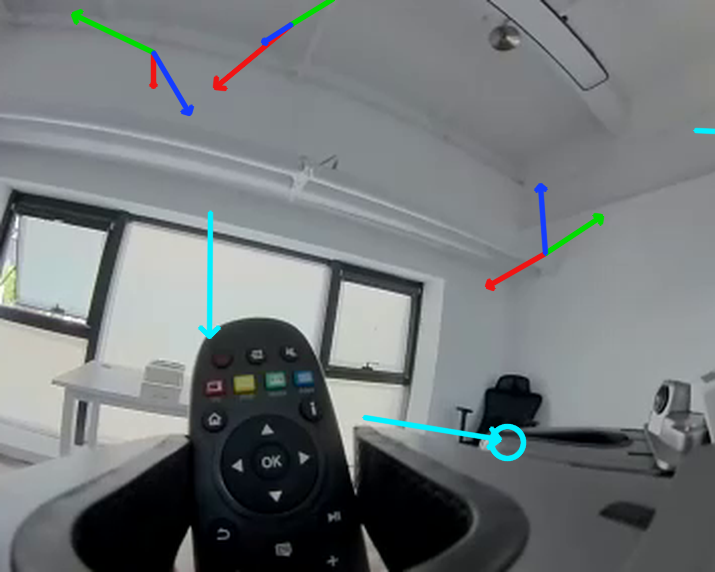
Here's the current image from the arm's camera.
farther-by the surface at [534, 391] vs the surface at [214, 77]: 1.00 metres
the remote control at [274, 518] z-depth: 0.09 metres
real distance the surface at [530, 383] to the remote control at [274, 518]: 3.30 metres
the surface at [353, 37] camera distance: 1.93 metres
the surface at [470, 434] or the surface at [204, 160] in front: the surface at [204, 160]
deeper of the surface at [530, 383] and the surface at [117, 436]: the surface at [530, 383]
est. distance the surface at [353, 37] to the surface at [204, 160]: 1.49 metres
